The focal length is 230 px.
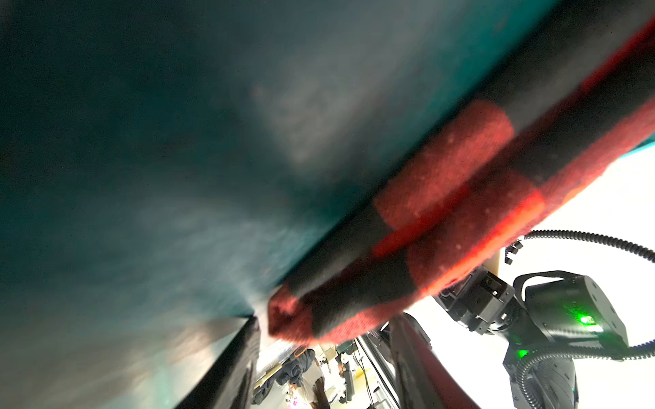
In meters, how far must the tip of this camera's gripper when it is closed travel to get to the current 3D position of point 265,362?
0.24

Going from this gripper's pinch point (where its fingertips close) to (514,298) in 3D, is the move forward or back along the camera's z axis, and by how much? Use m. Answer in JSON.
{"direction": "forward", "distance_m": 0.198}

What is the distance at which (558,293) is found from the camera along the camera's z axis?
0.875 feet

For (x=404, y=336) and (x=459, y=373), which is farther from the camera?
(x=459, y=373)

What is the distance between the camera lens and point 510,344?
0.30 m

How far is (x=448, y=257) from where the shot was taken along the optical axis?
7.0cm

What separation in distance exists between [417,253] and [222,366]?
0.07 m

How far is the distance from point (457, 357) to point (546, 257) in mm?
352

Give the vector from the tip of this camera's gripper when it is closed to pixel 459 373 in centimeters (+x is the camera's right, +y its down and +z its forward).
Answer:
(38.8, 42.0, 56.9)

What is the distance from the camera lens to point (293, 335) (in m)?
0.09

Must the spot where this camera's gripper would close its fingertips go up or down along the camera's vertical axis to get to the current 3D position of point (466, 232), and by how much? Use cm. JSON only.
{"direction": "up", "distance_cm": 4.1}

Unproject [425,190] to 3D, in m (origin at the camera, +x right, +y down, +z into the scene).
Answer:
(0.029, -0.002, 0.067)

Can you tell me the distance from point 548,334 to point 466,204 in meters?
0.32

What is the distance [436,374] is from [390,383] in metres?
0.56

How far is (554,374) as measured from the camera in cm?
28.0

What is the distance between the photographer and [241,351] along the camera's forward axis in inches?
2.93

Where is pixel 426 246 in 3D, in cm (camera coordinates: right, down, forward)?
(3.2, 1.4, 7.4)

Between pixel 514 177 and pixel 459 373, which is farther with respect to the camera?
pixel 459 373

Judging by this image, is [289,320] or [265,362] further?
[265,362]

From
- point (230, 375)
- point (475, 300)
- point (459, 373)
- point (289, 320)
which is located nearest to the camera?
point (230, 375)

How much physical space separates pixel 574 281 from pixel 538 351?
9.0 centimetres

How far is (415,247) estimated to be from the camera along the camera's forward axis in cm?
7.6

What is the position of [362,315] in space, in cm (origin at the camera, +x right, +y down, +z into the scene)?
(1.3, 3.8, 7.9)

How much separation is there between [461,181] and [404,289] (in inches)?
1.41

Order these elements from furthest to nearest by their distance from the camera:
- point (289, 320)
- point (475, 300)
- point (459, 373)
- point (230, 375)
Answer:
1. point (459, 373)
2. point (475, 300)
3. point (289, 320)
4. point (230, 375)

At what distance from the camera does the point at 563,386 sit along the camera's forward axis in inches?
11.10

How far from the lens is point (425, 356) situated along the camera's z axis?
0.07m
